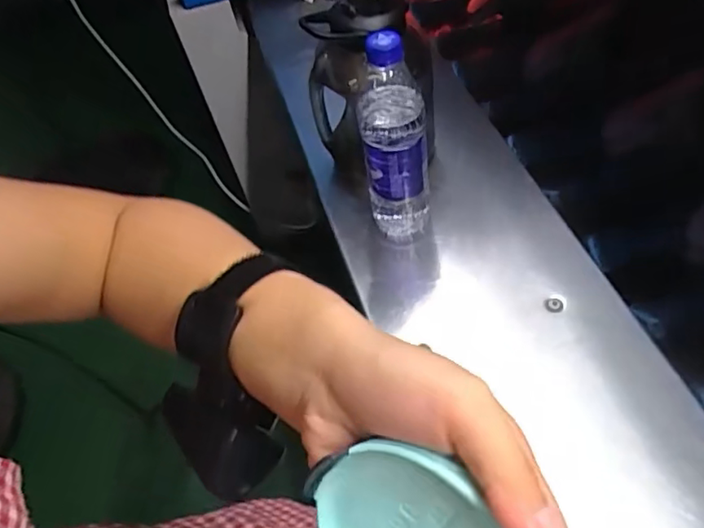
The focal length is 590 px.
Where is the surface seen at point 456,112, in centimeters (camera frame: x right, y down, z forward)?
(13.7, -20.0, 74.9)

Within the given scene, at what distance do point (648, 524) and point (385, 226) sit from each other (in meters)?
0.363

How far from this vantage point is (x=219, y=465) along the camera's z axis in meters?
0.274

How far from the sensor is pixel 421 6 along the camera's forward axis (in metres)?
1.074

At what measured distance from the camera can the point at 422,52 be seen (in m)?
0.635

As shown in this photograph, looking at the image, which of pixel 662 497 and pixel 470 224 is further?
pixel 470 224

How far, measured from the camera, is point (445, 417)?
0.196 metres

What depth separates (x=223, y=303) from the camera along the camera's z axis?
0.898 ft

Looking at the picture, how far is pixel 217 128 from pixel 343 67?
70.2cm

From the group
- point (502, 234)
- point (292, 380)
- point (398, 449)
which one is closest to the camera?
point (398, 449)

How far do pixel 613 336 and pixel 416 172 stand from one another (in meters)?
0.239

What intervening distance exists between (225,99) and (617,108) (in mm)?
798

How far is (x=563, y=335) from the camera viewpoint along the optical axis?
0.540 meters

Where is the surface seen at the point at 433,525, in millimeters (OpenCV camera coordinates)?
(29, 91, 213)

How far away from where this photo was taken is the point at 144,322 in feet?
1.107

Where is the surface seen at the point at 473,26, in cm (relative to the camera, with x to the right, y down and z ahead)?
(21.6, -42.6, 100.5)

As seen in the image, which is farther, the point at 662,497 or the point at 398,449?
the point at 662,497

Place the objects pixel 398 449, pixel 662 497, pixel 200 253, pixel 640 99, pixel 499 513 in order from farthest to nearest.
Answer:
pixel 640 99 → pixel 662 497 → pixel 200 253 → pixel 398 449 → pixel 499 513

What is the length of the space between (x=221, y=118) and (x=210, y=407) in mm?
1074

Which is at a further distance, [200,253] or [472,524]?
[200,253]

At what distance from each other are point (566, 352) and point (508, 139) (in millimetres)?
329

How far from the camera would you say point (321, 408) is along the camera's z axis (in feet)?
0.760

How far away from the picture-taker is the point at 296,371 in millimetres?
237
